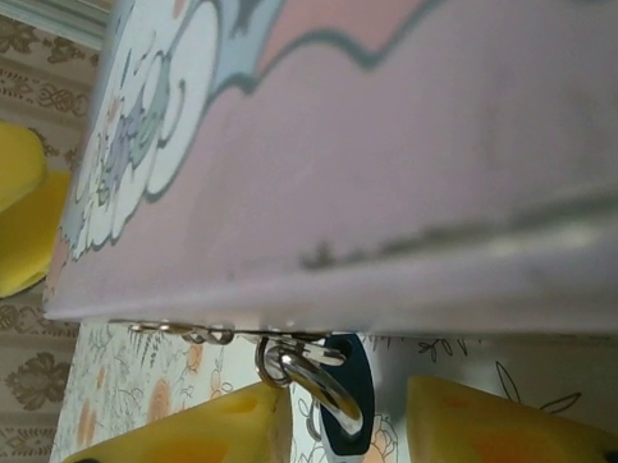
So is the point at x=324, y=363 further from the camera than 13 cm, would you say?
no
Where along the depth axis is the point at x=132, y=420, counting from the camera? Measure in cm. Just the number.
33
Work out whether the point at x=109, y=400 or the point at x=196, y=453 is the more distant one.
point at x=109, y=400
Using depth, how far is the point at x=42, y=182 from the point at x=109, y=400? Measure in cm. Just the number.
29
